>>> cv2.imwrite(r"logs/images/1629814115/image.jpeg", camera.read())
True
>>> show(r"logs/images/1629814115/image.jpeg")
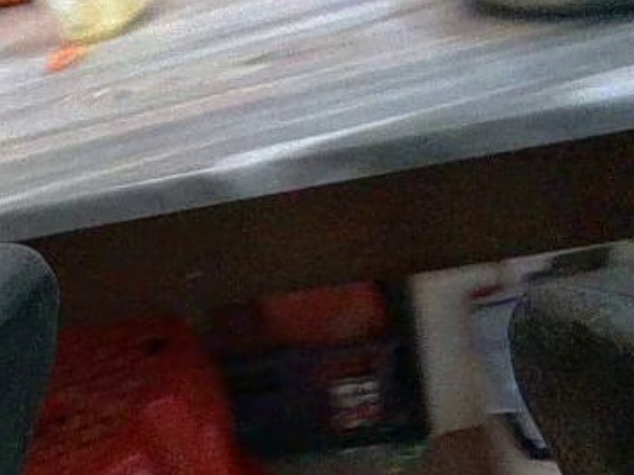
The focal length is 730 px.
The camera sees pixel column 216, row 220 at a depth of 30.3 centimetres.
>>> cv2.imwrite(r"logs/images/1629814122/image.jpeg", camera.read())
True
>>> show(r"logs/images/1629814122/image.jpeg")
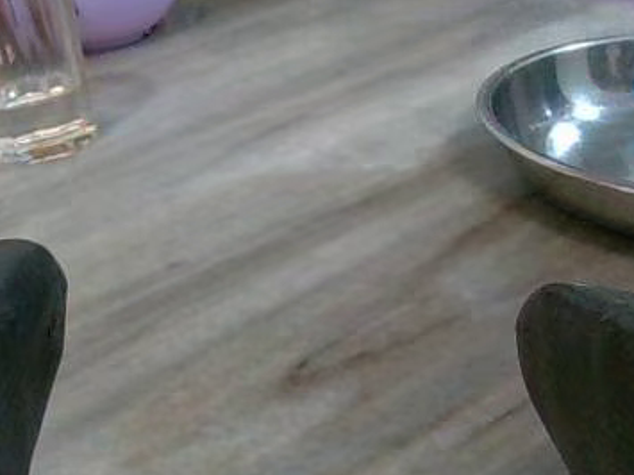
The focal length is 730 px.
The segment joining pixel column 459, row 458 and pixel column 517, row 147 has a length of 12.0 centimetres.
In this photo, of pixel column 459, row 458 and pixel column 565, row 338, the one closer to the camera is pixel column 565, row 338.
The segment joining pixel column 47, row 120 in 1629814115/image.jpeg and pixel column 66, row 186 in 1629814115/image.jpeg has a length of 9.3 centimetres.
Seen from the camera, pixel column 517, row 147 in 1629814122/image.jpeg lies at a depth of 25.3 centimetres.
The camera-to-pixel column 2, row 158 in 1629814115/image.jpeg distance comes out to 34.5 centimetres.
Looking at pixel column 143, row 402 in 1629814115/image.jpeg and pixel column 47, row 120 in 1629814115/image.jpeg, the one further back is pixel column 143, row 402 in 1629814115/image.jpeg.
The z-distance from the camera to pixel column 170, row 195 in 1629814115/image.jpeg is 29.3 centimetres.
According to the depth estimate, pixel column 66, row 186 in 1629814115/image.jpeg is 30.2 centimetres from the camera.
